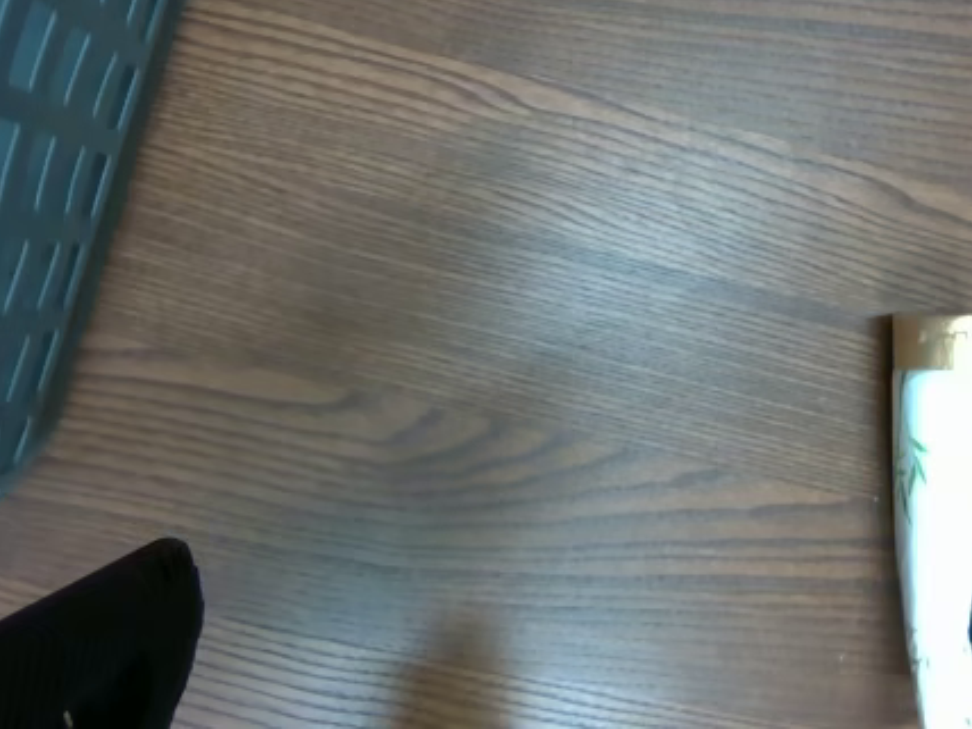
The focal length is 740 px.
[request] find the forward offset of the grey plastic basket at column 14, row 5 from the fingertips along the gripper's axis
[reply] Roughly 5.8in ahead of the tips.
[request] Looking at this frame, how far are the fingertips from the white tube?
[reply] About 11.6in straight-line.
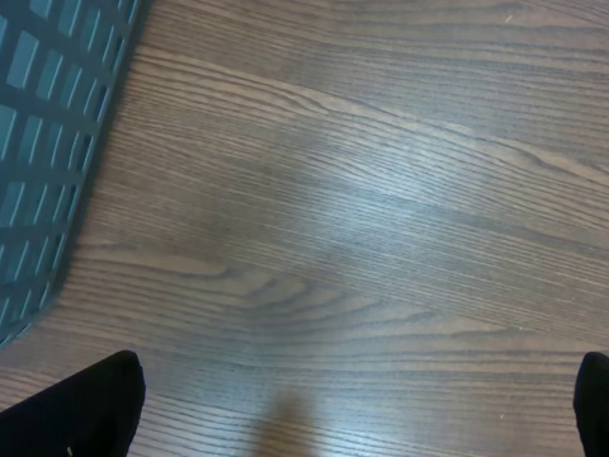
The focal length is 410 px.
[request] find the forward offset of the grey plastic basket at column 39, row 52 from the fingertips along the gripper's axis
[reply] Roughly 5.8in ahead of the tips.
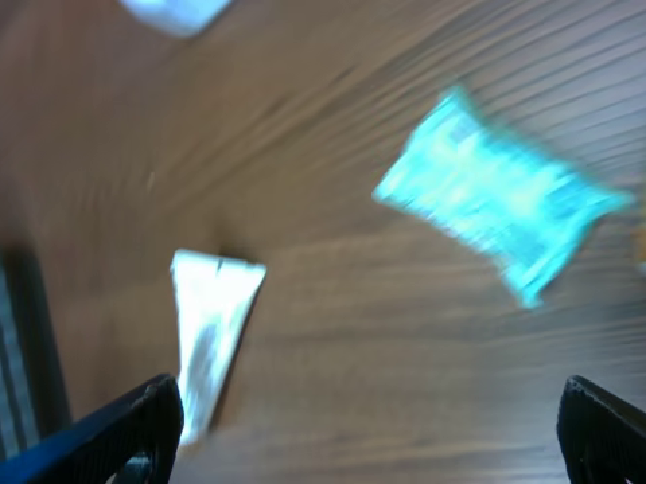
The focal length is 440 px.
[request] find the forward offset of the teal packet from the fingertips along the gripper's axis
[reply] Roughly 6.9in ahead of the tips.
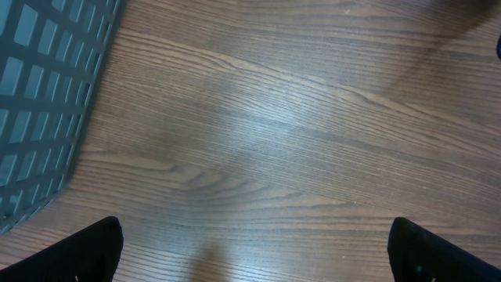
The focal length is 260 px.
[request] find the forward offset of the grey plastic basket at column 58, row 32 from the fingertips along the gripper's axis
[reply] Roughly 5.9in ahead of the tips.
